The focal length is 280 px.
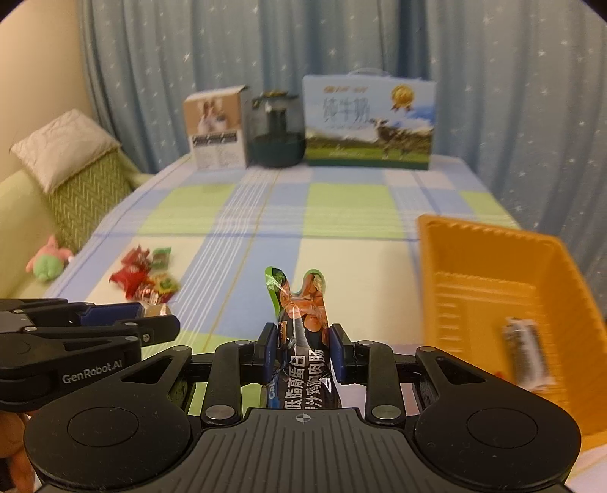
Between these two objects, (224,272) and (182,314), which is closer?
(182,314)

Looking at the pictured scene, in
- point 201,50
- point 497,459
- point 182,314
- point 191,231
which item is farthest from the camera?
point 201,50

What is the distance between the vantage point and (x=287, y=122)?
56.5cm

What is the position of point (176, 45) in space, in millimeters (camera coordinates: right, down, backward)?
(-482, -832, -777)

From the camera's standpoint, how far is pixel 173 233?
439mm

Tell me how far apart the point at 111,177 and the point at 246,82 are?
0.743m

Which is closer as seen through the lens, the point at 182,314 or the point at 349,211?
the point at 182,314

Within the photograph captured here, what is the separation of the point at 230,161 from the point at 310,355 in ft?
1.941

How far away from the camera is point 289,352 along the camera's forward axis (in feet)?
0.428

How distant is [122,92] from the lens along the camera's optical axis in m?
1.026

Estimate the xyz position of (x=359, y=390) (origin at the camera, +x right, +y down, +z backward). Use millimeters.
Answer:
(48, 107, -219)

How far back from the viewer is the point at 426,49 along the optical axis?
1.754 ft

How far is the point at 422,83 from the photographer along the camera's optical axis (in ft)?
1.513

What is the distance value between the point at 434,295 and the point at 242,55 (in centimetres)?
94.5

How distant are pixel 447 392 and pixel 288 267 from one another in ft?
1.007

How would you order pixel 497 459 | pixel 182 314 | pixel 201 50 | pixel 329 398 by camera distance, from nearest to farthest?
1. pixel 497 459
2. pixel 329 398
3. pixel 182 314
4. pixel 201 50

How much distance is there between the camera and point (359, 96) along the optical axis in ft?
1.645

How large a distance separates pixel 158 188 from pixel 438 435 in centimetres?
68.7

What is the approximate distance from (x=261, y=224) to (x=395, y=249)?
0.671 ft

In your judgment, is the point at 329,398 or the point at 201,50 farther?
the point at 201,50

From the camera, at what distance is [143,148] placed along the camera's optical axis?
1.234 metres

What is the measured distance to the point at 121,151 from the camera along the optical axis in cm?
121.2

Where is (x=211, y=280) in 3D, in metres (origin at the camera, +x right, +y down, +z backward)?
(-0.114, 0.022, -0.350)
